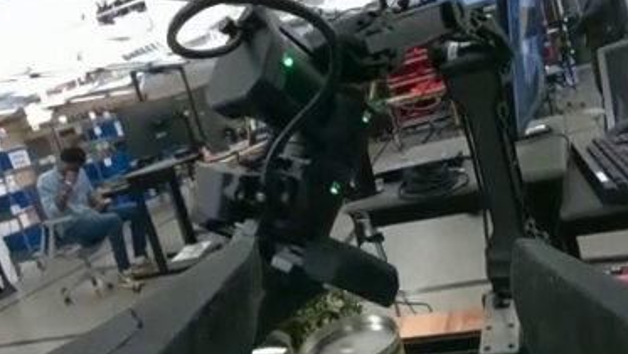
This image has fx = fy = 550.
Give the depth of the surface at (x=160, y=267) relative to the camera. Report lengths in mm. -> 4743 millimeters
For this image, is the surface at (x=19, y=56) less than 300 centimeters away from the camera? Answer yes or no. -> no
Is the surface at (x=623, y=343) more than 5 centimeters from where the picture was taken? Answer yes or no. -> yes
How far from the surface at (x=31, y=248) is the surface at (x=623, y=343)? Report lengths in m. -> 6.088 meters
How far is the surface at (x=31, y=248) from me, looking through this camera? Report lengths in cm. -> 543.5 centimeters
